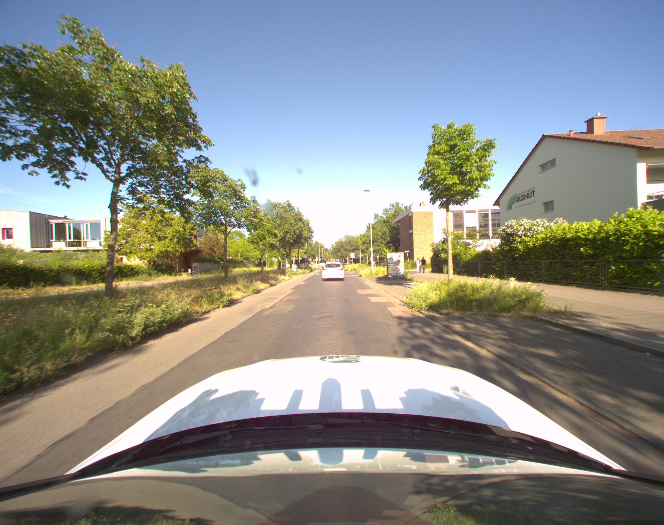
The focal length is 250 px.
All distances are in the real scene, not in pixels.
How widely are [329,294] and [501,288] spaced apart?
6.59m

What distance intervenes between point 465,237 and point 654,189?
10.2 meters

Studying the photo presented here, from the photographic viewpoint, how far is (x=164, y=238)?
74.8ft

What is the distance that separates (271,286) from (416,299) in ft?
37.2

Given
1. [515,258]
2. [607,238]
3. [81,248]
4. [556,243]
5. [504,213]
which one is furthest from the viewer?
[81,248]

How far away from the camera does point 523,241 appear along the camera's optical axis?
1274 cm

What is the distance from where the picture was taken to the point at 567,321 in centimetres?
509

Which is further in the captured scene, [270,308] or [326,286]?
[326,286]

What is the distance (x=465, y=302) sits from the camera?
6.88 metres

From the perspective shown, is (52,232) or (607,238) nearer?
(607,238)

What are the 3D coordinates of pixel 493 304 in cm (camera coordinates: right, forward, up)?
(412, 655, -112)

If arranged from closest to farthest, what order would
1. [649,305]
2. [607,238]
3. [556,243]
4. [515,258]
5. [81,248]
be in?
[649,305], [607,238], [556,243], [515,258], [81,248]

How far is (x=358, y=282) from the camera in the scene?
17908 millimetres

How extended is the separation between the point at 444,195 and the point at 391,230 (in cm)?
5639

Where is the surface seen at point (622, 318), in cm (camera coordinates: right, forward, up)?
(599, 520, -118)

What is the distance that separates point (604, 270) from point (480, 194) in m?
5.20

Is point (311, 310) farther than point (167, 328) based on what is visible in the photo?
Yes

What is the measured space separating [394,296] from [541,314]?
561 centimetres

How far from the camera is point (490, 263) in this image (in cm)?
1566

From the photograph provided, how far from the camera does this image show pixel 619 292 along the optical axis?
26.2ft

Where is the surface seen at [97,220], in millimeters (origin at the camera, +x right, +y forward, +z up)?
(-29757, 30974, 4959)

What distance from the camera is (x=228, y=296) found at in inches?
371

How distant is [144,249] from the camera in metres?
21.0
